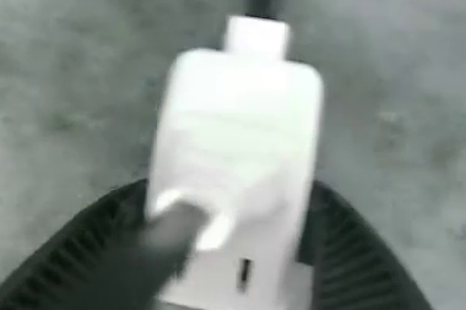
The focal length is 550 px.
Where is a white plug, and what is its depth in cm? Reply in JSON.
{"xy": [242, 109], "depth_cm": 10.1}
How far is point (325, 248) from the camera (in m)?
0.102
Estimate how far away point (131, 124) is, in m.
0.125
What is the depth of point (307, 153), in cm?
10.0
